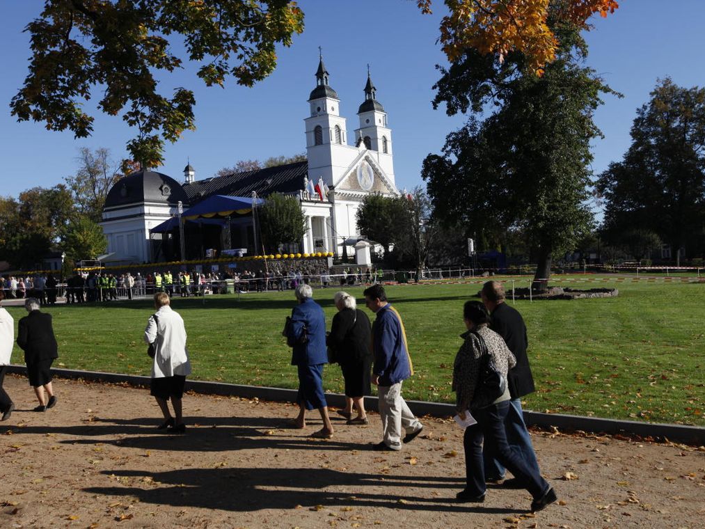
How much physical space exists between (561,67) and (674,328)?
549 inches

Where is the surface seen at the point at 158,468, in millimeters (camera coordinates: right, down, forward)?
(-1931, 2025, 6561)

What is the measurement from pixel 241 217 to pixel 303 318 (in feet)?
165

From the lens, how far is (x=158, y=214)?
2864 inches

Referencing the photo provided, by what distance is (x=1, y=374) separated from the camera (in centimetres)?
885

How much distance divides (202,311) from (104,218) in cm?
5425

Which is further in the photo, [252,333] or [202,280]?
[202,280]

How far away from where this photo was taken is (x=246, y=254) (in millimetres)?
50117

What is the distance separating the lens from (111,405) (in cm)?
966

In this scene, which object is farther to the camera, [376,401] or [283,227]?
[283,227]

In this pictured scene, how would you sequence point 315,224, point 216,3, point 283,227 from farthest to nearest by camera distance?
point 315,224, point 283,227, point 216,3

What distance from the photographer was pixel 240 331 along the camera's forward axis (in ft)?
56.2

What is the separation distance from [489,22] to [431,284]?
101 feet

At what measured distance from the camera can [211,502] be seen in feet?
18.4

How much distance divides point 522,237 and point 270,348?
20835mm

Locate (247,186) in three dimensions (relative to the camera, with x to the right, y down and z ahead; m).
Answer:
(-12.67, -9.43, 79.58)

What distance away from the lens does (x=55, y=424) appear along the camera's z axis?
28.0 ft

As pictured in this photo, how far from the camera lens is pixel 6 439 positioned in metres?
7.74

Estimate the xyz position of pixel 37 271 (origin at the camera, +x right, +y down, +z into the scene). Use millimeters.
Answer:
(-30387, 708, 63478)

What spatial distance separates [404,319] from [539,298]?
26.5 ft

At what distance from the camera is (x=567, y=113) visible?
24589 mm

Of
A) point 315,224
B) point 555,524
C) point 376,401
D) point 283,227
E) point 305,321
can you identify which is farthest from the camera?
point 315,224

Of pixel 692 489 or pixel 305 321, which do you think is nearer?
pixel 692 489
